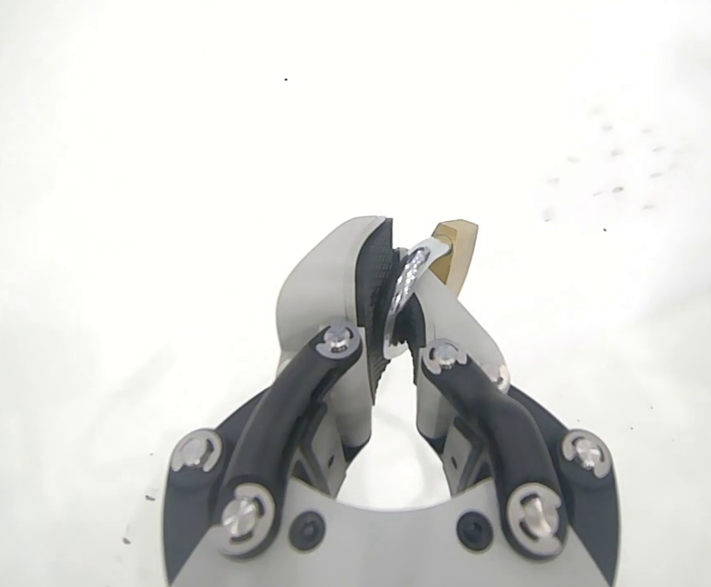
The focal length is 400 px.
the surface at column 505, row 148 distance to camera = 230 millimeters
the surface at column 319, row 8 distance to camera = 237 millimeters
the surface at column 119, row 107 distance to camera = 232 millimeters
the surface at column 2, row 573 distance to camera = 216 millimeters
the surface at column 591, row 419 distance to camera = 219 millimeters
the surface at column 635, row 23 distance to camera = 238 millimeters
